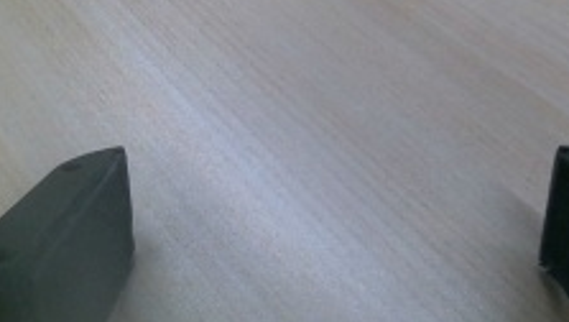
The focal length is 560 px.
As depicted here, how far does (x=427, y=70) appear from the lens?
0.121 m

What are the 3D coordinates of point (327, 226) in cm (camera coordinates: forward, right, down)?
(10.4, 0.8, 1.2)

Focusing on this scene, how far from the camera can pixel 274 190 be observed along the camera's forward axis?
0.354 feet

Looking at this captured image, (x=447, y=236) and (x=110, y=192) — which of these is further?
(x=447, y=236)

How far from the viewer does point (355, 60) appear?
123mm

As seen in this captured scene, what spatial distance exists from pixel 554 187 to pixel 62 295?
7.2 centimetres

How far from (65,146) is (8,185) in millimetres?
13

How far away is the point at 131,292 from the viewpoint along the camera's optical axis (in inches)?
3.88

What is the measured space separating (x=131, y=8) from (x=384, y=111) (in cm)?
6.4

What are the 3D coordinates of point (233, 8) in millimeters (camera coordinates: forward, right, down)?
(130, -12, -36)

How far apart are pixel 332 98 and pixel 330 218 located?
0.027 meters

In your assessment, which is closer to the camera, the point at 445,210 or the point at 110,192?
the point at 110,192

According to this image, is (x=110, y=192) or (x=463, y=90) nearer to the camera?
(x=110, y=192)

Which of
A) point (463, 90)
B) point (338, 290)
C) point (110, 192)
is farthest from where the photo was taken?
point (463, 90)

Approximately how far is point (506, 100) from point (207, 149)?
0.064 meters

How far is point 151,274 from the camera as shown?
100 mm

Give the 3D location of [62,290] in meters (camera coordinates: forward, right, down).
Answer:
(0.061, -0.024, 0.014)

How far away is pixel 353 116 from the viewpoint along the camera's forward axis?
0.380ft

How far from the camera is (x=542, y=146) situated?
0.368 ft

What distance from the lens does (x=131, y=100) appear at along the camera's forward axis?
11.8cm

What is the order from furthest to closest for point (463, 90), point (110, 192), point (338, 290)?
point (463, 90) → point (338, 290) → point (110, 192)

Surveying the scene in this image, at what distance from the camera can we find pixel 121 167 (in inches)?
3.29

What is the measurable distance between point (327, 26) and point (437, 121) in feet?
0.111
